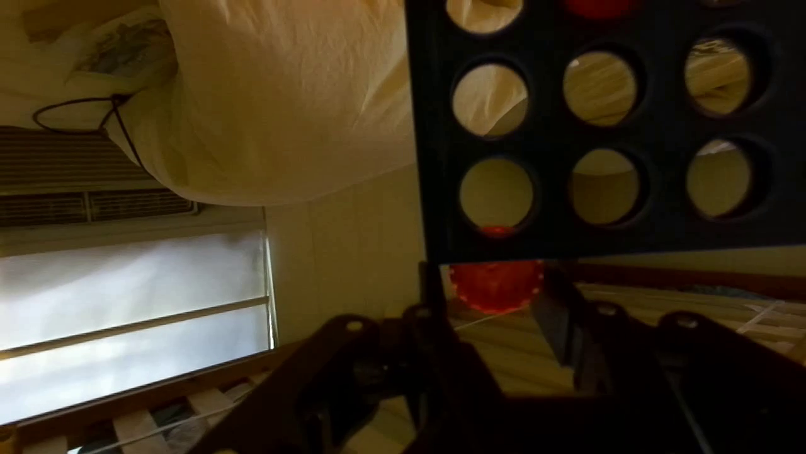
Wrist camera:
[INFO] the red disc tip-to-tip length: 3.0 cm
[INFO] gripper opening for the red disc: 1.7 cm
